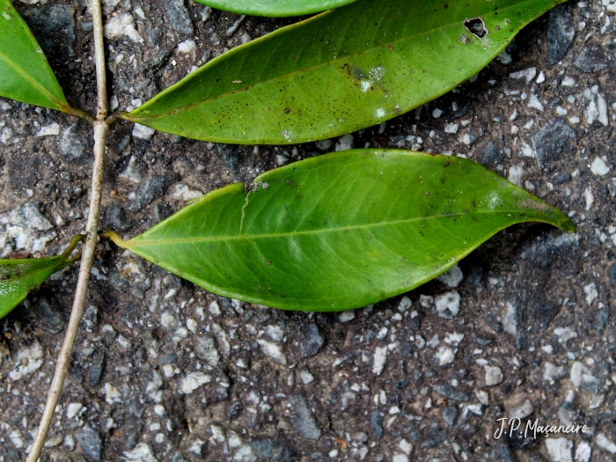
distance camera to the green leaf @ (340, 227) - 13.1 centimetres
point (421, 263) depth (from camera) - 13.0 centimetres
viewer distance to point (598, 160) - 13.8 centimetres
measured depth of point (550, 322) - 14.0 centimetres
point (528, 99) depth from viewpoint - 13.8 centimetres
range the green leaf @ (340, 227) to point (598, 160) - 4.7 centimetres
